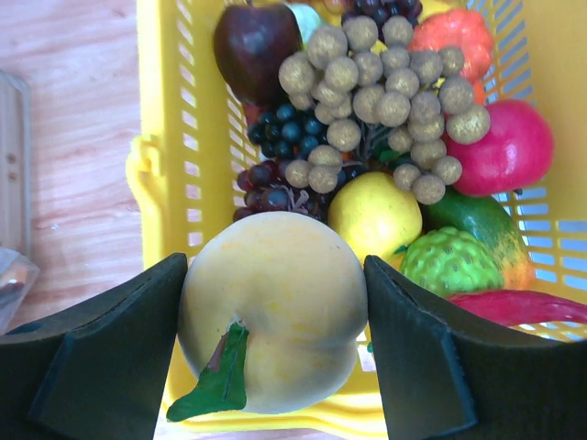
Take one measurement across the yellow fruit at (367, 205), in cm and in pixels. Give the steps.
Actual size: about 6.8 cm
Edges: (348, 182), (401, 246)
Apparent size = sqrt((401 - 348)^2 + (246 - 182)^2) = 83 px
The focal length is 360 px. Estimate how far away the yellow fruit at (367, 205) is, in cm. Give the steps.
Depth = focal length * actual size / apparent size = 360 * 6.8 / 83 = 29.5 cm
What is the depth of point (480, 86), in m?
0.343
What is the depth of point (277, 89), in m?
0.314
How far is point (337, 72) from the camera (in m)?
0.229
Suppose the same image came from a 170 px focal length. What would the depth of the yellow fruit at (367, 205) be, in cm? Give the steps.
Depth = focal length * actual size / apparent size = 170 * 6.8 / 83 = 13.9 cm
